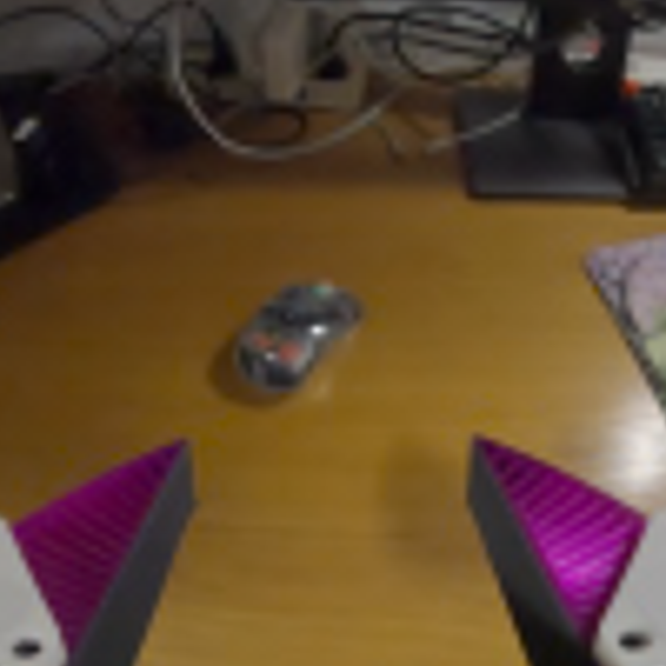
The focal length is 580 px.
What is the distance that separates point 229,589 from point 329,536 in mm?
67

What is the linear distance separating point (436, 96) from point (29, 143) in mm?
439

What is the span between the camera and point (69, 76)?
2.131 ft

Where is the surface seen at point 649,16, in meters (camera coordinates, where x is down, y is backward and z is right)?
(-0.243, -0.368, 0.260)

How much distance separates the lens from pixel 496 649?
281 millimetres

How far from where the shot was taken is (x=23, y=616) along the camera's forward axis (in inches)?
3.13

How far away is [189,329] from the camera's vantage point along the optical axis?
43.0 centimetres

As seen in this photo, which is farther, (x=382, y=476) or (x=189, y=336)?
(x=189, y=336)

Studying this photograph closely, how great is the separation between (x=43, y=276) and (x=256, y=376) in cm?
23.1

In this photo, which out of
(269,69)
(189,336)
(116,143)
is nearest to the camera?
(189,336)

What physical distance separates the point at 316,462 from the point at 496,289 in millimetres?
194

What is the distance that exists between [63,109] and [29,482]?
0.446m

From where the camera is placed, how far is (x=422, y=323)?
16.73 inches

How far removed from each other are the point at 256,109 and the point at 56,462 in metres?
0.436

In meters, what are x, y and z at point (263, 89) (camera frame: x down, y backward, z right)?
(-0.252, -0.569, -0.074)

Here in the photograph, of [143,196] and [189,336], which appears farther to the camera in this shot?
[143,196]

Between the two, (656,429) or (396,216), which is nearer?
(656,429)

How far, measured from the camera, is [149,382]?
40.1 centimetres

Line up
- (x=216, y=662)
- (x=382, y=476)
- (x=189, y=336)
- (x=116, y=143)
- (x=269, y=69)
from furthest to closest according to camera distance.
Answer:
(x=116, y=143) → (x=269, y=69) → (x=189, y=336) → (x=382, y=476) → (x=216, y=662)

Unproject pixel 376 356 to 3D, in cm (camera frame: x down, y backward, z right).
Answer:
(1.7, -40.9, 3.0)

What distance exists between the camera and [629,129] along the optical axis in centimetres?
49.4

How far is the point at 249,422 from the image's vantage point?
38.1 centimetres

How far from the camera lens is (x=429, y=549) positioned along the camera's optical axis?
32.2cm
